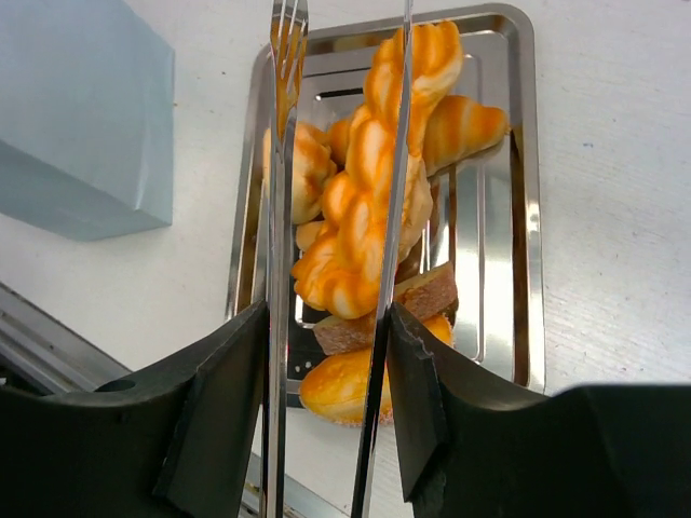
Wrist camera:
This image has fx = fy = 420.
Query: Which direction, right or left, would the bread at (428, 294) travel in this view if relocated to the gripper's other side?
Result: left
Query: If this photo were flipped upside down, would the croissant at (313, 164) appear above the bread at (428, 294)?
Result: no
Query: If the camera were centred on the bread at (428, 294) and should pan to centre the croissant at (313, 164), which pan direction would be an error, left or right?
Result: right
